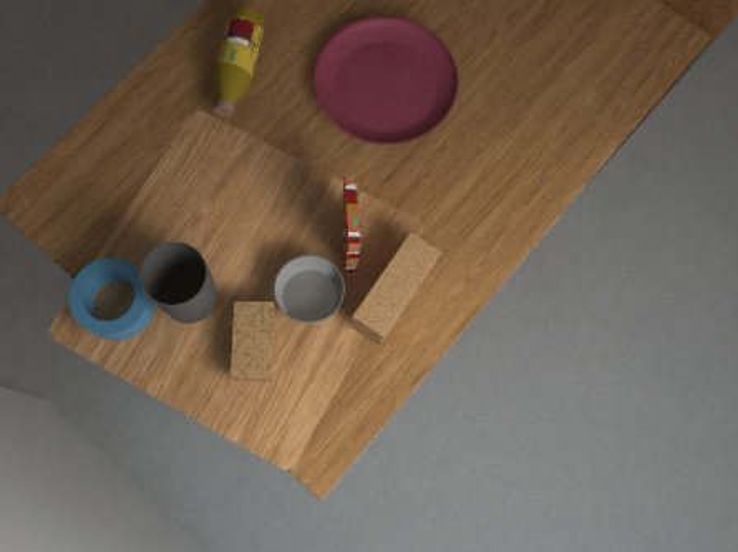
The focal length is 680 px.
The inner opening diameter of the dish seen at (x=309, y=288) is 99 millimeters.
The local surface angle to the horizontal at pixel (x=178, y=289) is 1°.
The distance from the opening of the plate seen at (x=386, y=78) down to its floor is 20 millimeters.
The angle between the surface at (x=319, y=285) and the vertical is 90°.
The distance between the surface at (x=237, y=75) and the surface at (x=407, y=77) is 278 millimeters.
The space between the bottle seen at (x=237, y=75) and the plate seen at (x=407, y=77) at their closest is 96 millimeters.
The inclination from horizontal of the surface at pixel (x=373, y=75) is 0°.
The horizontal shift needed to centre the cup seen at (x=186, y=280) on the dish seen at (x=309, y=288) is 183 millimeters.
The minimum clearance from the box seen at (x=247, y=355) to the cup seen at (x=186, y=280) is 32 millimeters.
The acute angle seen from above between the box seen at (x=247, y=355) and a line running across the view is 90°.
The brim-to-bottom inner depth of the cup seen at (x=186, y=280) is 115 millimeters.
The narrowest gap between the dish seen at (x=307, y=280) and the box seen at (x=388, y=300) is 25 millimeters.
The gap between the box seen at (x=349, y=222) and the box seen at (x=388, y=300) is 38 millimeters.
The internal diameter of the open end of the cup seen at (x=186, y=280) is 88 millimeters.
